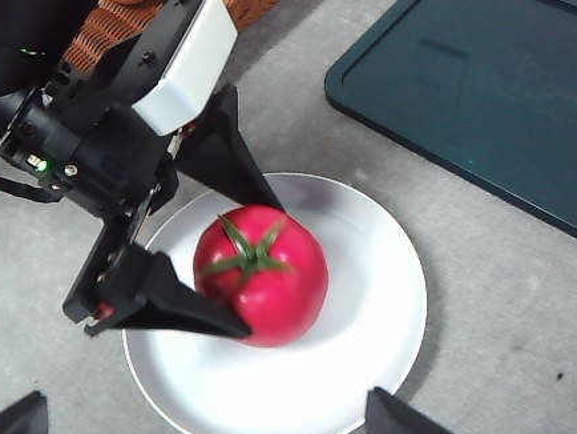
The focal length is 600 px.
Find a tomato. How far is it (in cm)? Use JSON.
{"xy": [262, 273], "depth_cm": 30.7}
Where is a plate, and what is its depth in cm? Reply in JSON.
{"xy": [355, 348], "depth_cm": 34.9}
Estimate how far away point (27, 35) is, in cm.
21.9
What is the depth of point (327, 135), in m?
0.429
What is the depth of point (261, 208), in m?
0.329
